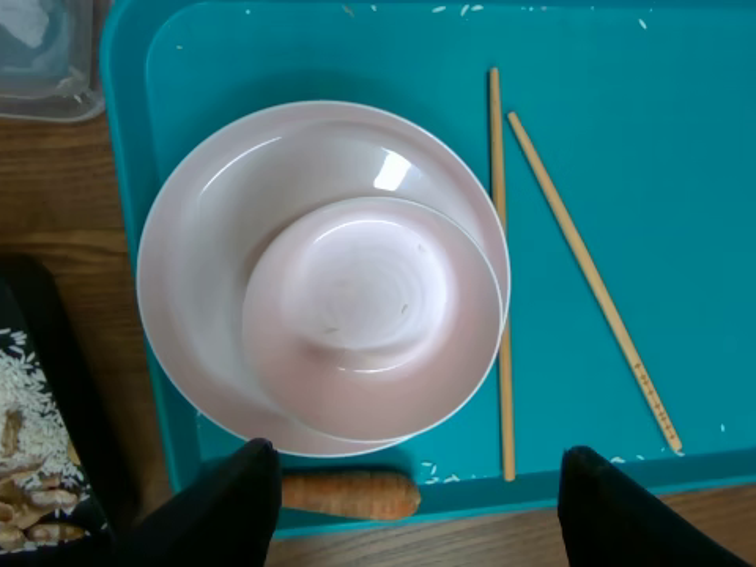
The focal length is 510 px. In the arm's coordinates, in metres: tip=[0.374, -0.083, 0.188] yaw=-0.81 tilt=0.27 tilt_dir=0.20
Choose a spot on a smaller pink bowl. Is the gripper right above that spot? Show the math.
Smaller pink bowl: at (366, 317)
Spot straight below the gripper: (370, 268)
Error right in the image: about -0.003 m
Error up in the image: about -0.028 m
Image right, in the arm's axes = (cos(yaw), sin(yaw)) = (cos(-0.81), sin(-0.81)) = (0.689, -0.724)
Image up, in the arm's axes = (-sin(yaw), cos(yaw)) = (0.724, 0.689)
Move = error right * image right + error up * image up = -0.003 * (0.689, -0.724) + (-0.028) * (0.724, 0.689) = (-0.022, -0.017) m
Goal = tip + move = (0.374, -0.083) + (-0.022, -0.017) = (0.352, -0.100) m
Distance to move = sqrt((-0.022)^2 + (-0.017)^2) = 0.028 m
Lined up (within 0.02 m)? 0.028 >= 0.02, so no
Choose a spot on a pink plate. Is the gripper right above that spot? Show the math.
Pink plate: at (192, 284)
Spot straight below the gripper: (370, 268)
Error right in the image: about -0.089 m
Error up in the image: about -0.005 m
Image right, in the arm's axes = (cos(yaw), sin(yaw)) = (cos(-0.81), sin(-0.81)) = (0.689, -0.724)
Image up, in the arm's axes = (-sin(yaw), cos(yaw)) = (0.724, 0.689)
Move = error right * image right + error up * image up = -0.089 * (0.689, -0.724) + (-0.005) * (0.724, 0.689) = (-0.065, 0.061) m
Goal = tip + move = (0.374, -0.083) + (-0.065, 0.061) = (0.309, -0.022) m
Distance to move = sqrt((-0.065)^2 + 0.061^2) = 0.089 m
Lined up (within 0.02 m)? 0.089 >= 0.02, so no
